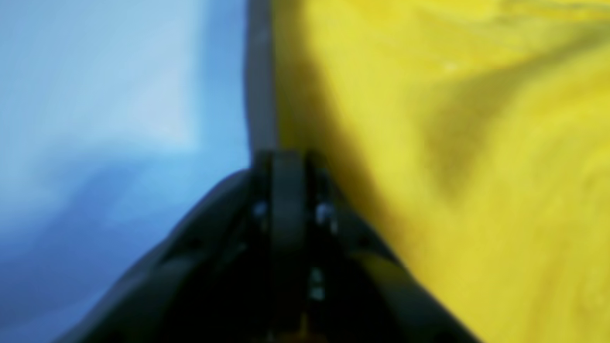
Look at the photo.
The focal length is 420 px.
Input: Which of the point at 272,200 and the point at 177,286 is the camera farther from?
Output: point at 272,200
Input: Can you tell how far the point at 135,331 is from the camera (inches)? Just the number.
Output: 2.4
Input: Please report the distance between the lens and the point at 425,321. Give it in inches. Just the number.
Output: 2.6
Input: Depth to the point at 395,303, please. Give it in inches. Just the number.
Output: 2.7
Input: Do you think the point at 286,76 or the point at 149,290 is closer to the camera?
Output: point at 149,290
